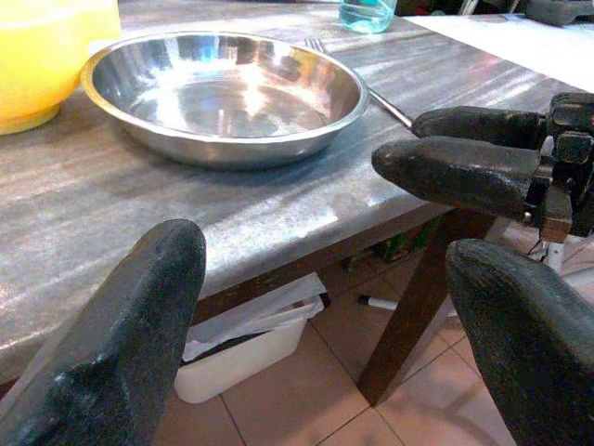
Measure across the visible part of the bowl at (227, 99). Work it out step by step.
Real size ≈ 15.1 cm
Edge pixels: (84, 90), (365, 108)
Apparent size = √((365 − 84)² + (108 − 90)²) = 282 px
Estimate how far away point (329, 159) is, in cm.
22.9
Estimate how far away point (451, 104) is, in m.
0.315
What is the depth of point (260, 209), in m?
0.189
